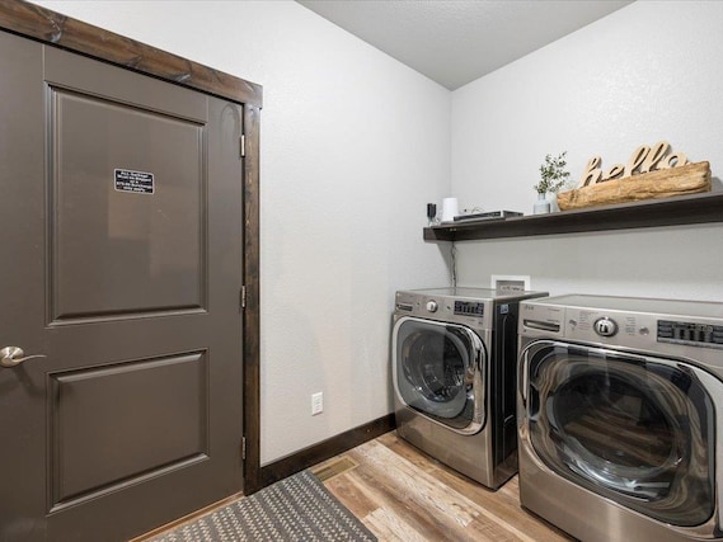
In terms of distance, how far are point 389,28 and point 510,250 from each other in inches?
65.4

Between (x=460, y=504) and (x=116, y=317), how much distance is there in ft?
5.84

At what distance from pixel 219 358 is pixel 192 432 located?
1.14 ft

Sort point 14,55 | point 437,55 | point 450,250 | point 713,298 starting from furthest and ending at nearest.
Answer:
point 450,250, point 437,55, point 713,298, point 14,55

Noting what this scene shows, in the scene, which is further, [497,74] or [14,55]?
[497,74]

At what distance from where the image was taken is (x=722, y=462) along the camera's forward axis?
110cm

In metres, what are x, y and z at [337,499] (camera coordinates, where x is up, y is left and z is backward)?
(-1.13, 0.12, -1.66)

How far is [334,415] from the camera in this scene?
2.05 metres

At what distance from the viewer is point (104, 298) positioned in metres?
1.33

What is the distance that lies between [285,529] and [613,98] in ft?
9.24

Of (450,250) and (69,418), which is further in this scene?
(450,250)

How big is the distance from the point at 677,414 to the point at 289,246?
1748 mm

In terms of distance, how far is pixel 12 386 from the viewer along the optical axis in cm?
116

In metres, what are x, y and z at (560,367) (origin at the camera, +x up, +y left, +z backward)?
(-0.41, -0.85, -1.46)

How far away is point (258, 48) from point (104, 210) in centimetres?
110

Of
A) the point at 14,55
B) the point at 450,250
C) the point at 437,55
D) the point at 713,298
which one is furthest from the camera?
the point at 450,250

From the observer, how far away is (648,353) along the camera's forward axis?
122 centimetres

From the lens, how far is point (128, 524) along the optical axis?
1.39 metres

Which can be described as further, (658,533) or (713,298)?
(713,298)

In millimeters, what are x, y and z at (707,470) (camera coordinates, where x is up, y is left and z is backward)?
(-653, -1129, -1127)

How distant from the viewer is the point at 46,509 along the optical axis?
122 centimetres

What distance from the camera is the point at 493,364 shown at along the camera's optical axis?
1.73 m

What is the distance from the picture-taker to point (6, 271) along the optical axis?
3.76 ft
